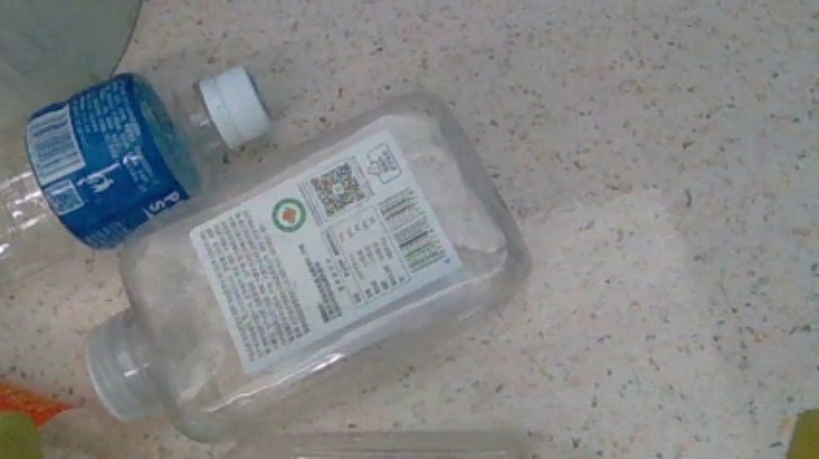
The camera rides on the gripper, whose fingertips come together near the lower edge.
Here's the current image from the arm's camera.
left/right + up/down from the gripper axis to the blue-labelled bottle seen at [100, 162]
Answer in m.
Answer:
left: 0.115 metres / down: 0.050 metres
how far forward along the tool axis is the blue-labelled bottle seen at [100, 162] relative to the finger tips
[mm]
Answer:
187 millimetres
